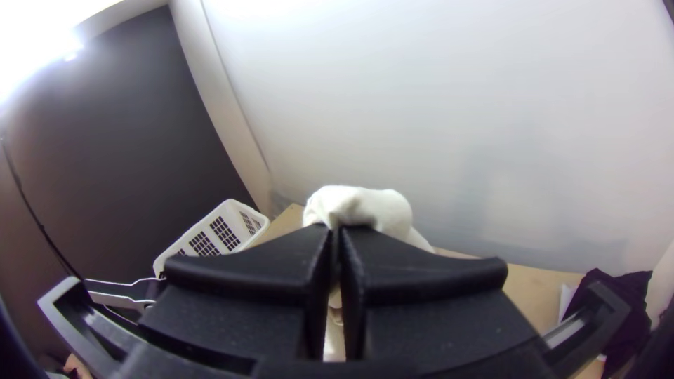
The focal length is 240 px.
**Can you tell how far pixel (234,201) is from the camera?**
Seen from the camera, pixel (234,201) lies at a depth of 109.8 centimetres.

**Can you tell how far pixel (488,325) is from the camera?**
Seen from the camera, pixel (488,325) lies at a depth of 2.9 centimetres.

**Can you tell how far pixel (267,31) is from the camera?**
Seen from the camera, pixel (267,31) lies at a depth of 71.4 centimetres.

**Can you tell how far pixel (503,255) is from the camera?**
Seen from the camera, pixel (503,255) lies at a depth of 59.0 centimetres.

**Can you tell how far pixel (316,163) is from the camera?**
Seen from the camera, pixel (316,163) lies at a depth of 94.8 centimetres.

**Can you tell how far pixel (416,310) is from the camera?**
Seen from the camera, pixel (416,310) lies at a depth of 3.6 centimetres.

